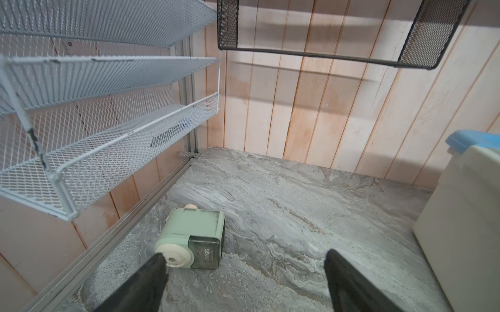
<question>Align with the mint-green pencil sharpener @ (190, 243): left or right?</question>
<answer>left</answer>
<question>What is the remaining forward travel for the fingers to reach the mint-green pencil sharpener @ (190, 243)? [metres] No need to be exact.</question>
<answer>0.10 metres</answer>
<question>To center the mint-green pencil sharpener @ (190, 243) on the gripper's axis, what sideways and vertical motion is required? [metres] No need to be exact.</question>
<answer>left 0.07 metres, down 0.10 metres</answer>
